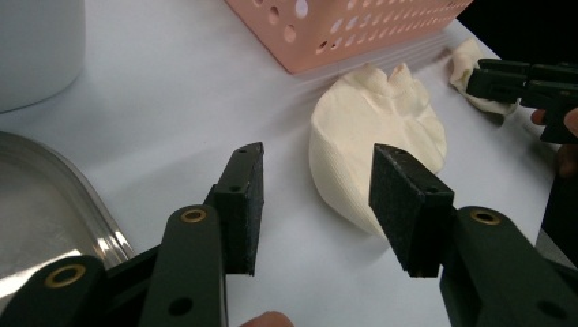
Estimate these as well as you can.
Measured from the camera, the metal tray located at 48,205 is 9.1 centimetres away.
The spot at 507,90 is at a depth of 24.9 centimetres.
From the viewpoint of this photo, the spot at 226,93 is 15.4 centimetres away.
In camera coordinates, the spot at 225,42 has a depth of 17.3 centimetres.
For the spot at 353,188 versus the spot at 502,113, the deeper object is the spot at 502,113.
distance from the spot at 225,42 to the spot at 353,188 is roughly 11.5 centimetres
The spot at 318,292 appears at a camera distance of 12.1 centimetres.
The spot at 217,173 has a depth from the camera of 12.9 centimetres.
